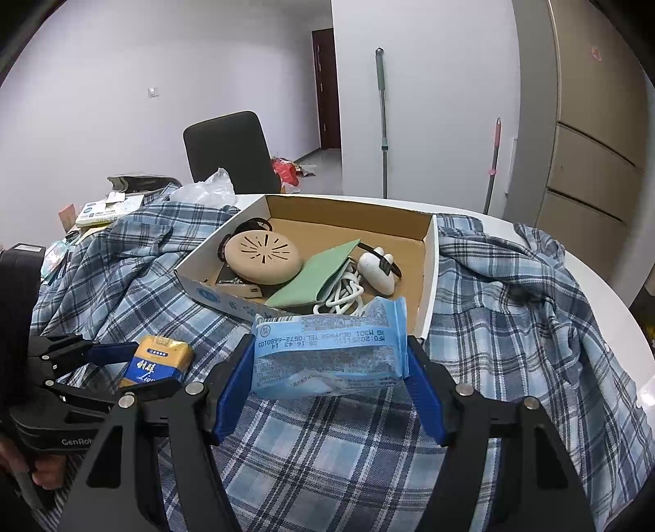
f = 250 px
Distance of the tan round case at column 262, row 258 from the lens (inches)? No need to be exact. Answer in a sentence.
The camera sees the tan round case at column 262, row 258 at a depth of 10 inches.

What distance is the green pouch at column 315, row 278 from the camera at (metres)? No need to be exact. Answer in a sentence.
In this image, the depth of the green pouch at column 315, row 278 is roughly 0.21 metres.

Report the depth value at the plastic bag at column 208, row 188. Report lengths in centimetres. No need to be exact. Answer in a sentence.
From the lens, the plastic bag at column 208, row 188 is about 41 centimetres away.

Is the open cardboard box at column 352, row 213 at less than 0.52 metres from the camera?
yep

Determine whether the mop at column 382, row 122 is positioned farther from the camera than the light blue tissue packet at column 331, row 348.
yep

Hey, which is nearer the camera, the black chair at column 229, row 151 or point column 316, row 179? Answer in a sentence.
Measured from the camera, the closer of the black chair at column 229, row 151 and point column 316, row 179 is the black chair at column 229, row 151.

